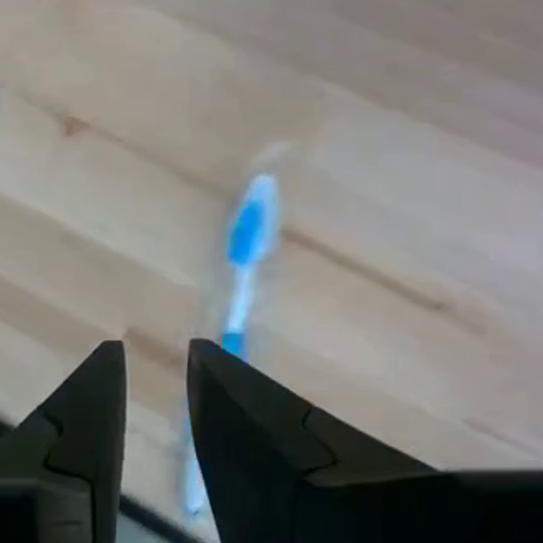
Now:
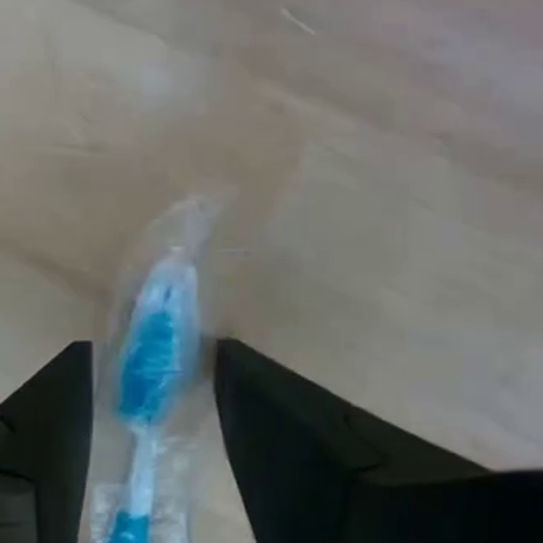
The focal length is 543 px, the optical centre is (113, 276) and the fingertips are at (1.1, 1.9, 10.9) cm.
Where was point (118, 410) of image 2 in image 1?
[227, 257]
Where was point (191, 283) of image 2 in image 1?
[273, 189]
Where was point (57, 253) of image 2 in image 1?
[194, 170]
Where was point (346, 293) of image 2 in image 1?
[362, 194]
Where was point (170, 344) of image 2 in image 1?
[261, 227]
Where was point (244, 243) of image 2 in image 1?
[304, 166]
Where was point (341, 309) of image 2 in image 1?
[360, 204]
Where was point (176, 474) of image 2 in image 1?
[260, 295]
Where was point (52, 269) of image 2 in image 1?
[191, 179]
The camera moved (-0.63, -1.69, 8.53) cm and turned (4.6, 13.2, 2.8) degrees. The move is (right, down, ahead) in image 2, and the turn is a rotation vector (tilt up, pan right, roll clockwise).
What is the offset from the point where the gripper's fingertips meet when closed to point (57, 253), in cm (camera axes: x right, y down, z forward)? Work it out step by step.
Match in image 1: (194, 170)
Lens distortion: small
With the camera's turn undone = (194, 170) rotated by (-4.6, -13.2, -2.8) degrees = (64, 215)
Disparity in y = 215 - 253 = -38 px
Pixels from centre = 215 - 276 = -61 px
Depth = (focal length * move down - pixels from centre * move ahead) / disparity = (543 * (-1.69) - (-61) * 8.53) / (-38) = (-917.67 - (-520.33)) / (-38) = -397.34 / (-38) = 10.5 cm
Right of the camera = (x - centre x) * depth / focal length = (57 - 113) * 10.5 / 543 = -1.1 cm
Down from the camera = (y - centre y) * depth / focal length = (253 - 276) * 10.5 / 543 = -0.4 cm
Offset = (right, down, depth) - fingertips = (-1.1, -0.4, 10.5) - (1.1, 1.9, 10.9) = (-2.2, -2.3, -0.4) cm
Between the fingers? no
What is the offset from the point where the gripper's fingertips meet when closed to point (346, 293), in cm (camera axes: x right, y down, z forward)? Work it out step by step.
Match in image 1: (362, 194)
Lens distortion: small
With the camera's turn undone = (362, 194) rotated by (-4.6, -13.2, -2.8) degrees = (218, 234)
Disparity in x = 218 - 346 = -128 px
Pixels from centre = 218 - 113 = 105 px
Depth = (focal length * move right - pixels from centre * move ahead) / disparity = (543 * (-0.63) - 105 * 8.53) / (-128) = (-342.09 - 895.65) / (-128) = -1237.74 / (-128) = 9.7 cm
Right of the camera = (x - centre x) * depth / focal length = (346 - 113) * 9.7 / 543 = 4.2 cm
Down from the camera = (y - centre y) * depth / focal length = (293 - 276) * 9.7 / 543 = 0.3 cm
Offset = (right, down, depth) - fingertips = (4.2, 0.3, 9.7) - (1.1, 1.9, 10.9) = (3.1, -1.6, -1.2) cm
Between the fingers? no
